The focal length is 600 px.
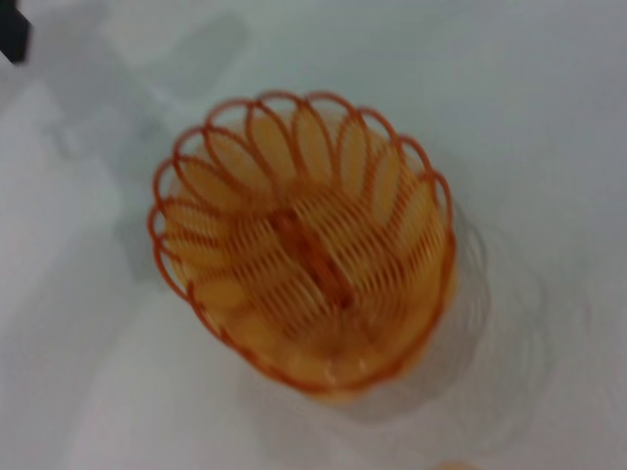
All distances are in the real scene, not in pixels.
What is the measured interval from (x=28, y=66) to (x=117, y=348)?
1.049 ft

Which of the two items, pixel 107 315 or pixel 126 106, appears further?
pixel 126 106

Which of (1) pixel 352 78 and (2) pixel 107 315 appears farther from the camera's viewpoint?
(1) pixel 352 78

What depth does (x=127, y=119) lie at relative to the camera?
0.46 meters

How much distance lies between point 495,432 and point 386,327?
0.07 metres

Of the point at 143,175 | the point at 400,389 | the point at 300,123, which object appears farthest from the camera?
the point at 143,175

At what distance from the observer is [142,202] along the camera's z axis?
1.319 ft

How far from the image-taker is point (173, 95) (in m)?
0.46

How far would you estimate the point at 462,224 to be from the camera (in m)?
0.33

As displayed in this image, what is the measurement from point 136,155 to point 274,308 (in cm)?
18.9

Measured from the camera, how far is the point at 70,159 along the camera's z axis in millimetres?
446

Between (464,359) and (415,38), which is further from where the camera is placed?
(415,38)

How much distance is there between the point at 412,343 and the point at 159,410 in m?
0.14

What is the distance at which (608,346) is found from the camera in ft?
0.91

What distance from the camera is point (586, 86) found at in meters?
0.37

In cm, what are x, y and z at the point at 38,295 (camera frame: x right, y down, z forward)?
(-17.1, 3.8, 37.6)

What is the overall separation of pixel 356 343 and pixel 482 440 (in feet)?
0.23

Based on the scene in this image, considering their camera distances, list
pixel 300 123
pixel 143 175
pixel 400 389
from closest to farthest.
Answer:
pixel 400 389
pixel 300 123
pixel 143 175

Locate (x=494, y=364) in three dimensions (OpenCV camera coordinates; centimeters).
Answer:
(8.6, 6.2, 28.4)

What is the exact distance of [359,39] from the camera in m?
0.45

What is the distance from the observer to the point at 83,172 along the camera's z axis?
1.427 feet

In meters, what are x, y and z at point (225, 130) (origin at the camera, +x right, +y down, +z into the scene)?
(-0.051, -0.060, 0.347)

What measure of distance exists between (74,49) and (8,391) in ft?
1.04
